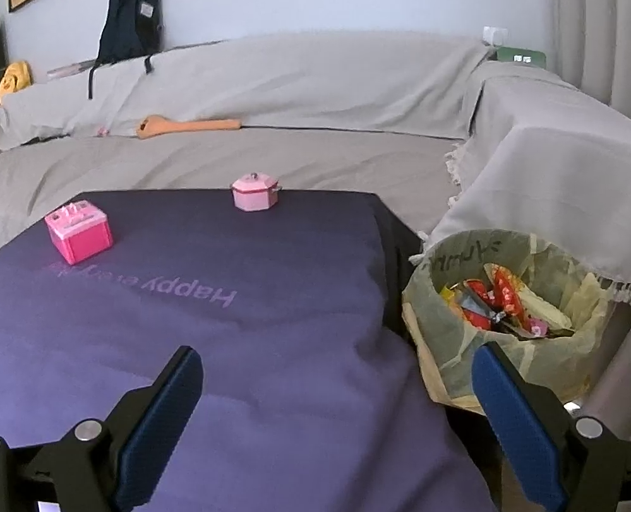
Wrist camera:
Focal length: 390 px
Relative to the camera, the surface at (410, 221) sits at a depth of 60 cm.
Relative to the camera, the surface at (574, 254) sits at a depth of 47 cm.
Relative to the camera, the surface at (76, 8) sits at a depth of 133 cm.
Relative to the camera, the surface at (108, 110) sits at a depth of 130 cm.
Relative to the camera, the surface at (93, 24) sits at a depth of 136 cm.
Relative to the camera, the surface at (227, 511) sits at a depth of 19 cm.
